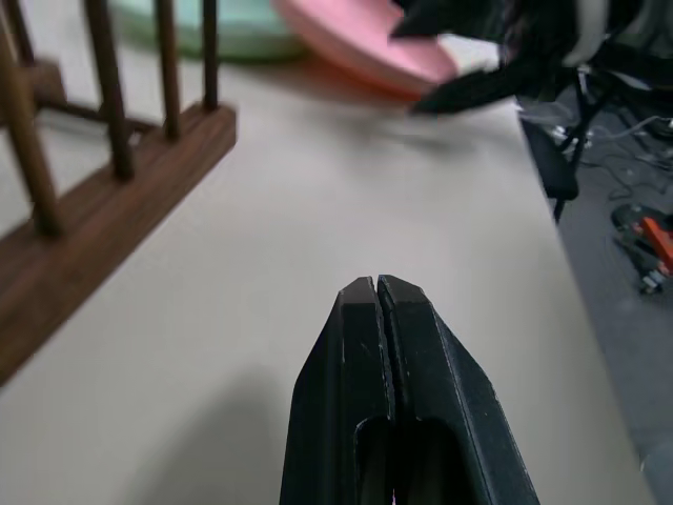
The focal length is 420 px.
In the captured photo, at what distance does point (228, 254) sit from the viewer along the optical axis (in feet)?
0.54

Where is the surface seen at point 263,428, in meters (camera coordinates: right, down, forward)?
(-0.020, 0.048, 0.114)

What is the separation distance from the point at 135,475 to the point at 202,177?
13.4cm

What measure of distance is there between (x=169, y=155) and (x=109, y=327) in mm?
80

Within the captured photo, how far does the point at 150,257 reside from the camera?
15.6cm

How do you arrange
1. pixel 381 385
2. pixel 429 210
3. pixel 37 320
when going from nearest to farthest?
pixel 381 385, pixel 37 320, pixel 429 210

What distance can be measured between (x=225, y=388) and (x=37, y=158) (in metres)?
0.08

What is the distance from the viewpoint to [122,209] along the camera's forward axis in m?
0.15

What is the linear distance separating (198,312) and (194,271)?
0.02 metres

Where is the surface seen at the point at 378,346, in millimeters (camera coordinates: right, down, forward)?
(7, 15, 68)

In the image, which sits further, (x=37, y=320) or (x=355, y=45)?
(x=355, y=45)

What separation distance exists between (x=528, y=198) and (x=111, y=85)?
0.22m

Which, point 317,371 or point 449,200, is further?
point 449,200

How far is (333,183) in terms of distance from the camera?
21.9 cm

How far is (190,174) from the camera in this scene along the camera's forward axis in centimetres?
18.6

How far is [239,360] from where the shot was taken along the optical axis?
129 millimetres

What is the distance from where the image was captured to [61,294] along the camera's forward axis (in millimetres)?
121

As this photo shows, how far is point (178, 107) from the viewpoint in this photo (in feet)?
0.59

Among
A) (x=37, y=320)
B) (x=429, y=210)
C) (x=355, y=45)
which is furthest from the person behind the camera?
(x=355, y=45)

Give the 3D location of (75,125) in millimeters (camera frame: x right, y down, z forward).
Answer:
(-134, -66, 212)

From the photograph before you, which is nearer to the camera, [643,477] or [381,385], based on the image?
[381,385]

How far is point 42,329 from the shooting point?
11.6cm

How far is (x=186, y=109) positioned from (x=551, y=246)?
0.649ft
